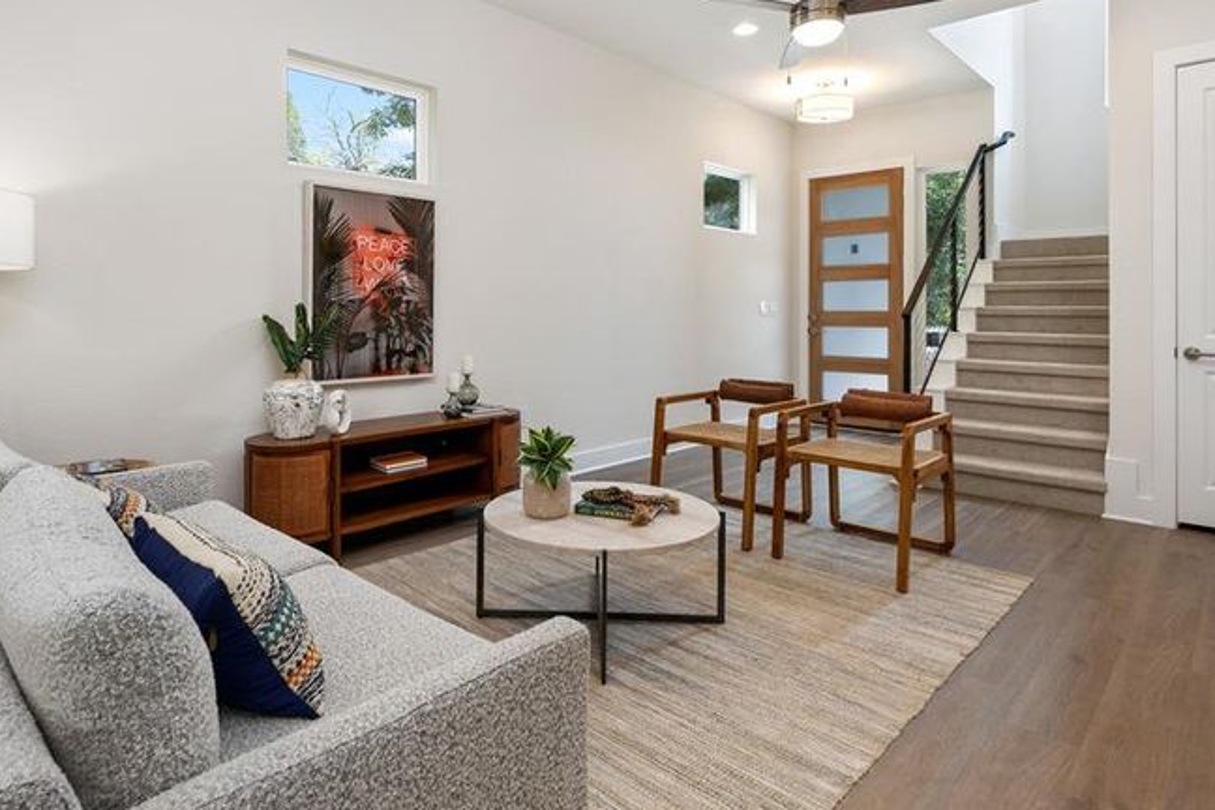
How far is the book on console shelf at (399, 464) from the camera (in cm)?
362.4
